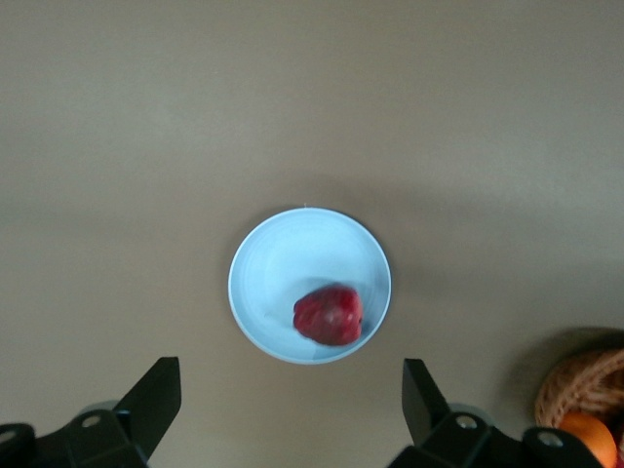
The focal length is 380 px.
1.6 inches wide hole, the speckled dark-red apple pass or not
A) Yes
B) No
B) No

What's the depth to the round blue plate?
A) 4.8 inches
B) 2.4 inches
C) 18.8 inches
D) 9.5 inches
C) 18.8 inches

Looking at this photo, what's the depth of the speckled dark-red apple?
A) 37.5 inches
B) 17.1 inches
B) 17.1 inches

